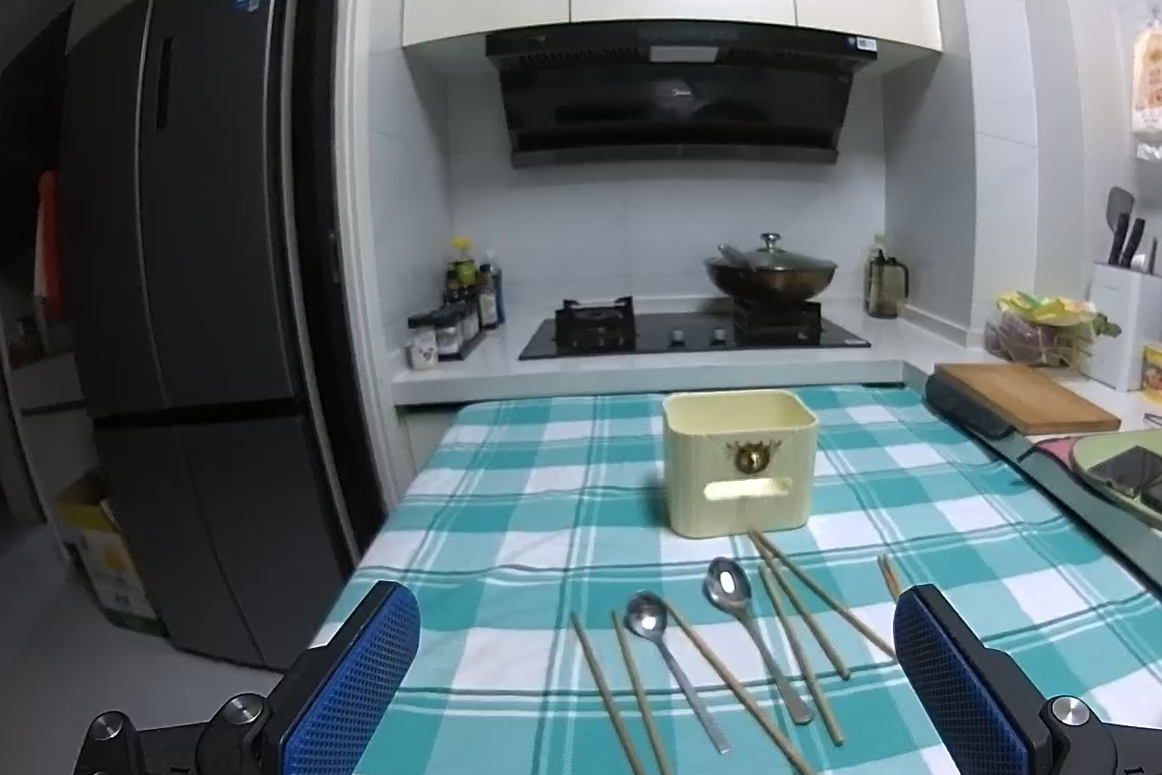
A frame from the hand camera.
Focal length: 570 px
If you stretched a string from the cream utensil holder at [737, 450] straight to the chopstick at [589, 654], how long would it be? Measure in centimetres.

roughly 25.1 cm

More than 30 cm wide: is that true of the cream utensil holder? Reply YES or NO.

NO

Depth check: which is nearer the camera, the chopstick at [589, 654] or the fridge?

the chopstick

